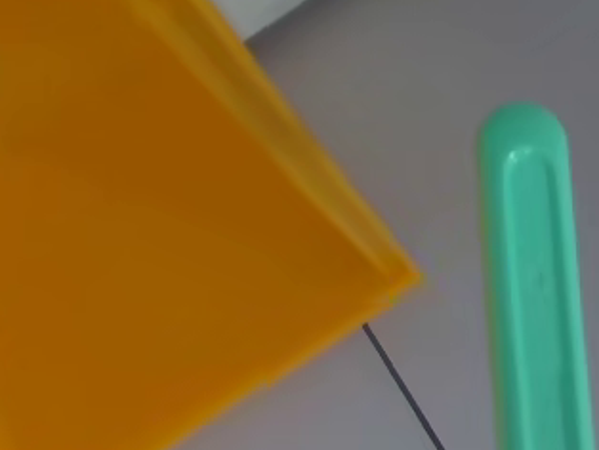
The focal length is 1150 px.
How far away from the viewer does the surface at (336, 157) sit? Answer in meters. approx. 0.393 m
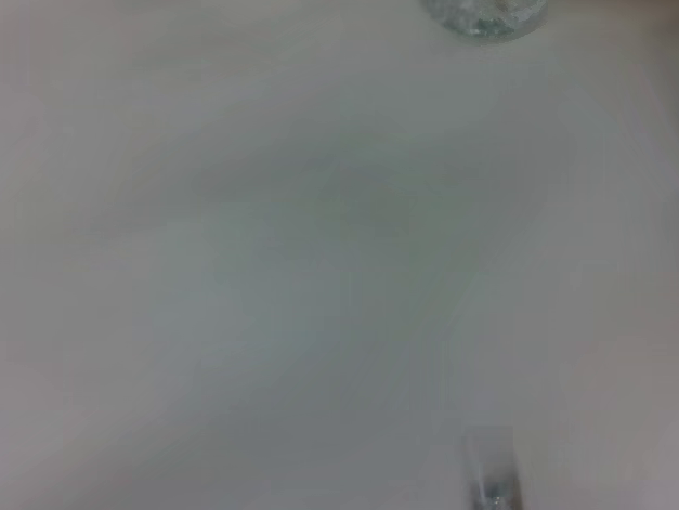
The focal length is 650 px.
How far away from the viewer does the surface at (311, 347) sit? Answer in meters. approx. 0.229 m
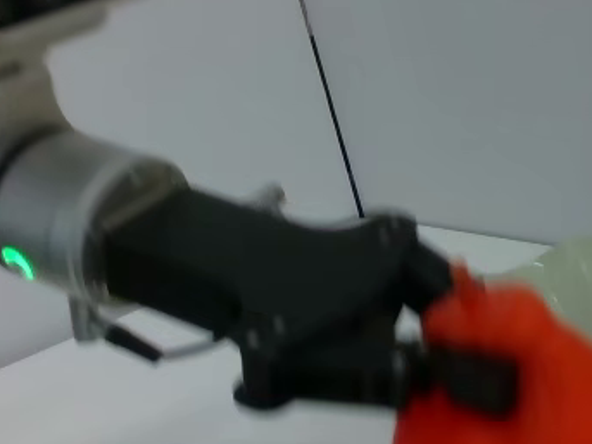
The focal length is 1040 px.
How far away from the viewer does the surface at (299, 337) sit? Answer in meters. approx. 0.319 m
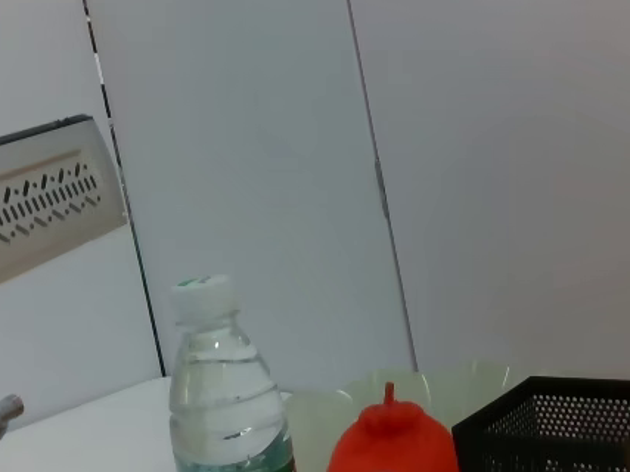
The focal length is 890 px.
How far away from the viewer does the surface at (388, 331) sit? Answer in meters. approx. 0.742 m
